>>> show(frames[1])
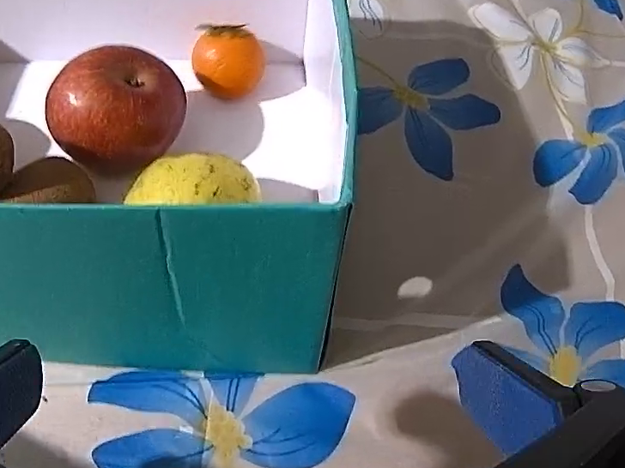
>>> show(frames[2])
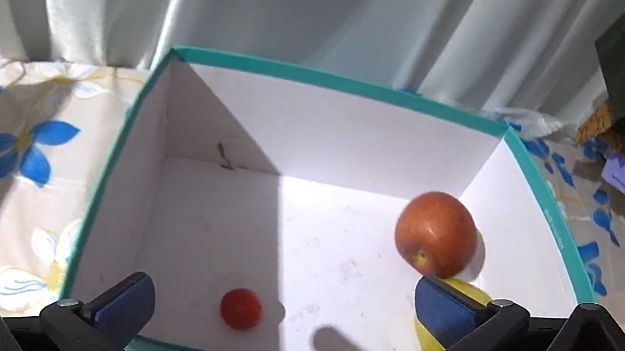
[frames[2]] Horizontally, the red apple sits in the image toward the right.
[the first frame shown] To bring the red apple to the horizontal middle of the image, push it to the right.
